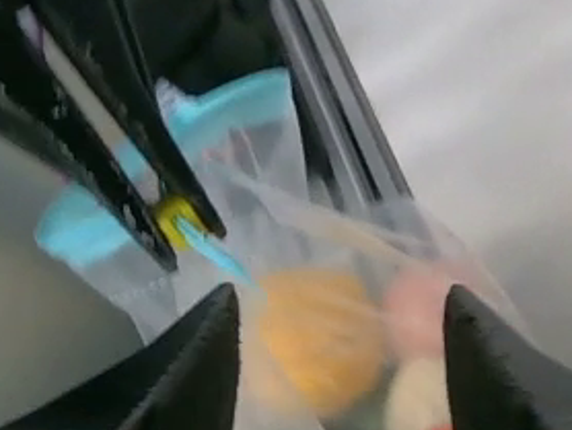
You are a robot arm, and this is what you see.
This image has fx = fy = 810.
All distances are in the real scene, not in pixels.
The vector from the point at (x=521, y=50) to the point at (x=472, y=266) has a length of thirteen centimetres.
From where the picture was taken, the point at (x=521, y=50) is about forty-four centimetres away.
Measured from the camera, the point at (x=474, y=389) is twelve centimetres away.
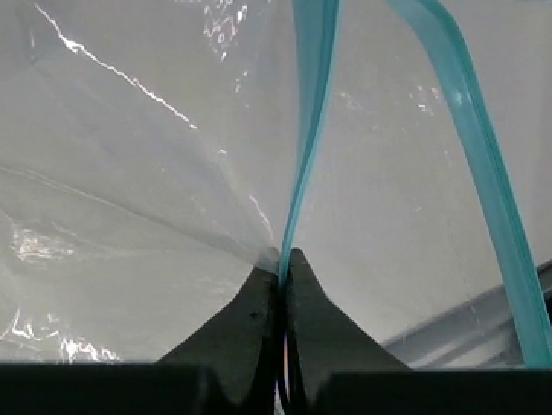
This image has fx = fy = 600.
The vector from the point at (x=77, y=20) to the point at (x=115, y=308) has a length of fourteen centimetres.
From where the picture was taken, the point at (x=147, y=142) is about twenty-nine centimetres away.
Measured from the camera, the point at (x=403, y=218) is forty centimetres away.
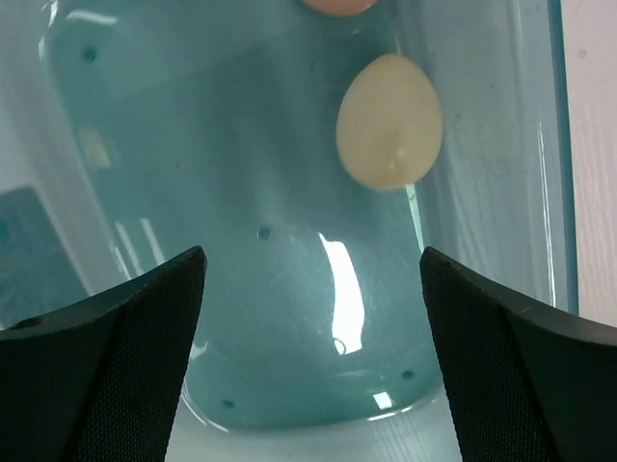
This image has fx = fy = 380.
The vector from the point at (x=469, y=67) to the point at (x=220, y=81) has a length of thirteen centimetres.
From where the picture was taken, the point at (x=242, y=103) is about twenty centimetres away.
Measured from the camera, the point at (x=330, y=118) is twenty centimetres away.
